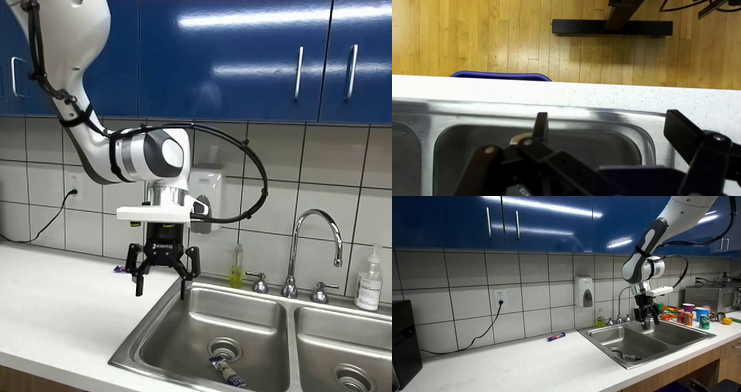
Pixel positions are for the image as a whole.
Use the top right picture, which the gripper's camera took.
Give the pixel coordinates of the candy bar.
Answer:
(525, 192)

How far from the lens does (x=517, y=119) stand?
367mm

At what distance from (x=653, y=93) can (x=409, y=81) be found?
0.413m

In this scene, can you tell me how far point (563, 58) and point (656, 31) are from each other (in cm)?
49.3

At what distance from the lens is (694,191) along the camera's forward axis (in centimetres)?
7.2

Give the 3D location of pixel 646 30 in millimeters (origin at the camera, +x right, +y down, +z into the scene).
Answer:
(399, -339, 1084)

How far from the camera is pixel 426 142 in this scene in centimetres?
38.3

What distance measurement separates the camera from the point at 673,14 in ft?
3.747

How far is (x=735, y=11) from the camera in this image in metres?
1.119

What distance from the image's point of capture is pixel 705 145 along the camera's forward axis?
0.336ft

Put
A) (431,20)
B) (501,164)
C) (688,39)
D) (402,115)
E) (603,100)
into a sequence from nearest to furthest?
1. (501,164)
2. (603,100)
3. (402,115)
4. (688,39)
5. (431,20)

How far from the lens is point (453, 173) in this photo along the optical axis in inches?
17.30

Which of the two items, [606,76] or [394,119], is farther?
[606,76]

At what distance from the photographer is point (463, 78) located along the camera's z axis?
0.369 m

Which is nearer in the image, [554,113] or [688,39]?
[554,113]

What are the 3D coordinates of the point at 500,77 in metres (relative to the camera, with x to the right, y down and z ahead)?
(-0.223, -0.070, 0.728)

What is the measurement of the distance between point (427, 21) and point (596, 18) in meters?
0.961

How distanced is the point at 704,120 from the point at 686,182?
12.59 inches
